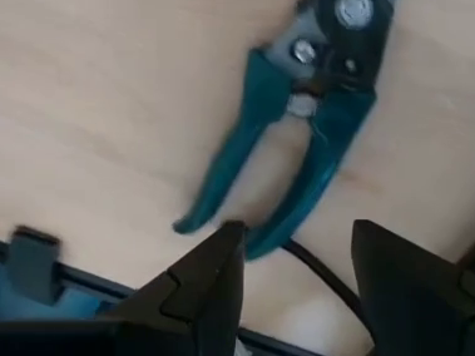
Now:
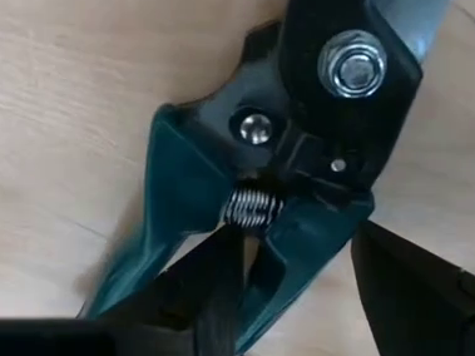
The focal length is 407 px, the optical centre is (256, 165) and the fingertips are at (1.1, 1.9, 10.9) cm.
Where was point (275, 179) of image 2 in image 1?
[317, 83]
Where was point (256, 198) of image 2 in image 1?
[306, 98]
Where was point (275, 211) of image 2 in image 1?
[317, 105]
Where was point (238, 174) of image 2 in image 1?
[295, 83]
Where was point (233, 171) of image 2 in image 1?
[293, 81]
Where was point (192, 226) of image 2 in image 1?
[269, 117]
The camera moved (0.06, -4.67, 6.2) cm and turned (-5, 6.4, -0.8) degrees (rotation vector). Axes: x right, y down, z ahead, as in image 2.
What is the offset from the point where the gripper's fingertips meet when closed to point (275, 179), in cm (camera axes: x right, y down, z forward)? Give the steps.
Match in image 1: (317, 83)
Lens distortion: small
With the camera's turn undone = (317, 83) rotated by (5, -6.4, 0.8) degrees = (273, 47)
Disparity in y = 47 - 179 = -132 px
Pixels from centre = 47 - 165 = -118 px
Depth = (focal length · move down - pixels from centre · move ahead) / disparity = (407 · (-4.67) - (-118) · 6.2) / (-132) = (-1900.69 - (-731.6)) / (-132) = -1169.09 / (-132) = 8.9 cm
Right of the camera = (x - centre x) · depth / focal length = (275 - 256) · 8.9 / 407 = 0.4 cm
Down from the camera = (y - centre y) · depth / focal length = (179 - 165) · 8.9 / 407 = 0.3 cm
Offset = (right, down, depth) - fingertips = (0.4, 0.3, 8.9) - (1.1, 1.9, 10.9) = (-0.7, -1.6, -2.0) cm
Between the fingers? no
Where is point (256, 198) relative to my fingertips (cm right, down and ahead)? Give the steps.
Match in image 1: (306, 98)
Lens distortion: small
With the camera's turn undone = (306, 98) rotated by (5, -6.4, 0.8) degrees = (262, 62)
Disparity in y = 62 - 198 = -136 px
Pixels from centre = 62 - 165 = -103 px
Depth = (focal length · move down - pixels from centre · move ahead) / disparity = (407 · (-4.67) - (-103) · 6.2) / (-136) = (-1900.69 - (-638.6)) / (-136) = -1262.09 / (-136) = 9.3 cm
Right of the camera = (x - centre x) · depth / focal length = (256 - 256) · 9.3 / 407 = 0.0 cm
Down from the camera = (y - centre y) · depth / focal length = (198 - 165) · 9.3 / 407 = 0.8 cm
Offset = (right, down, depth) - fingertips = (0.0, 0.8, 9.3) - (1.1, 1.9, 10.9) = (-1.1, -1.1, -1.6) cm
Between the fingers? maybe
